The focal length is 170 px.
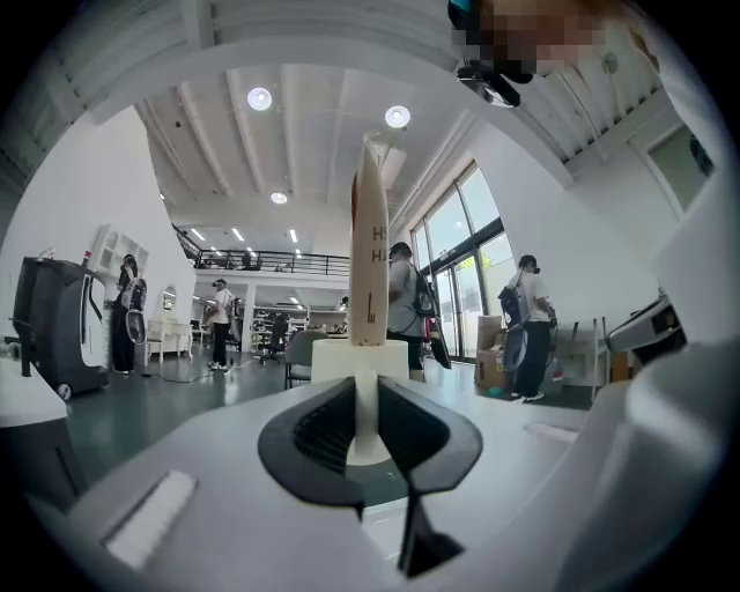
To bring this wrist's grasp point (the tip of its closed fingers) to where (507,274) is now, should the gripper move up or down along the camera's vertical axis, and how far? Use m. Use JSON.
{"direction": "up", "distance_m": 0.418}

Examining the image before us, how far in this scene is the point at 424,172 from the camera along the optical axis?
4.392 m

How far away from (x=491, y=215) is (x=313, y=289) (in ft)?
19.738

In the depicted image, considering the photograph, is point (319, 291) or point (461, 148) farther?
point (319, 291)

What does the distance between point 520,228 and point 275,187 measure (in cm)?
810.7

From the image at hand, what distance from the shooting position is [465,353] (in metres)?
3.650

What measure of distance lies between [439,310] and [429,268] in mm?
1343

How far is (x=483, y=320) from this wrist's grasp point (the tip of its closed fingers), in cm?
280.6

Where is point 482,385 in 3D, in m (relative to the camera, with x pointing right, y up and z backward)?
(1.623, -1.299, -2.027)

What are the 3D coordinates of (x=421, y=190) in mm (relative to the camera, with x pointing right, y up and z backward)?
(1734, 3319, -4986)

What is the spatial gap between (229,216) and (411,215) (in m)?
7.359

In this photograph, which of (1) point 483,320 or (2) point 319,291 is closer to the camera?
(1) point 483,320

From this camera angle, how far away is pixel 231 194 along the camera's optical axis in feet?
18.777

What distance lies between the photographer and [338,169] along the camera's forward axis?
17.621 feet

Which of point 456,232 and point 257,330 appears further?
point 257,330

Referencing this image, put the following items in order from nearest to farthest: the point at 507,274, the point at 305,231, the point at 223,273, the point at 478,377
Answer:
1. the point at 478,377
2. the point at 507,274
3. the point at 223,273
4. the point at 305,231

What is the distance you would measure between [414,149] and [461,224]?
284.9 cm

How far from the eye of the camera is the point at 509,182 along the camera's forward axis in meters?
2.279

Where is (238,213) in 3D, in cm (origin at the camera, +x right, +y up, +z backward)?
(-540.3, 338.2, -599.1)

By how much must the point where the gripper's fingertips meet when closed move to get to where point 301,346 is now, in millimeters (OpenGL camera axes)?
(-519, -356, -1163)

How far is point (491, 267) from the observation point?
3.175 metres

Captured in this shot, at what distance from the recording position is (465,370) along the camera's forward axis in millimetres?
2989

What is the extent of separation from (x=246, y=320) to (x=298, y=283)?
2237mm

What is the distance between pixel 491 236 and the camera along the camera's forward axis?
10.280 ft

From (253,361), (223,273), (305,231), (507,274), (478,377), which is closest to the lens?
(478,377)

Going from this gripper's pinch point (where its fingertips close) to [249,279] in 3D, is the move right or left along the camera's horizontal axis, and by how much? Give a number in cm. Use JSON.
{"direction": "left", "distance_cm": 419.5}

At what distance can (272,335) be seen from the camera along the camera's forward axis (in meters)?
3.955
